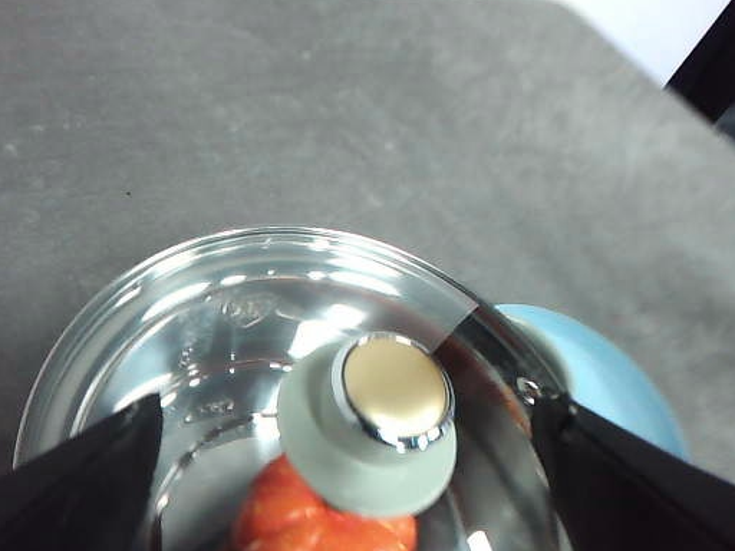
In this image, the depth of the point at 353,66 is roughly 715 millimeters.
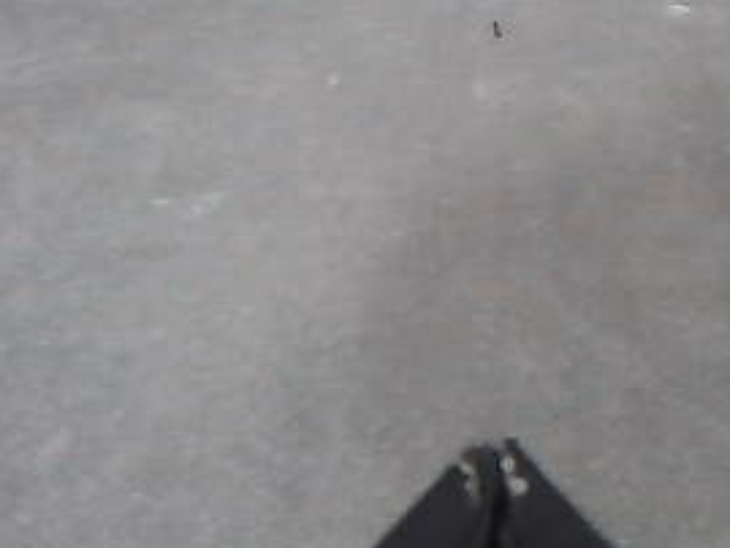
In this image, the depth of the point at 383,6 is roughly 534 millimeters.
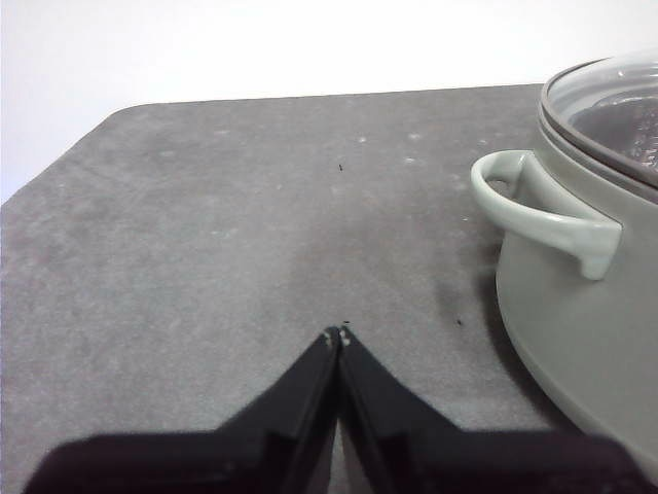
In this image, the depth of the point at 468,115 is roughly 632 millimeters.
